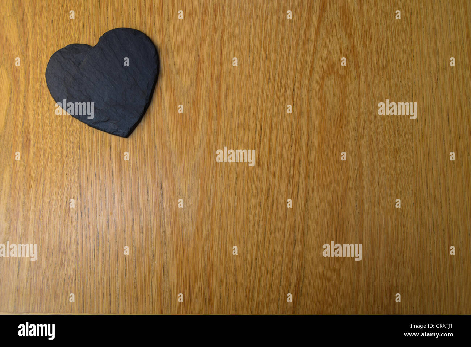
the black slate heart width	100 millimetres
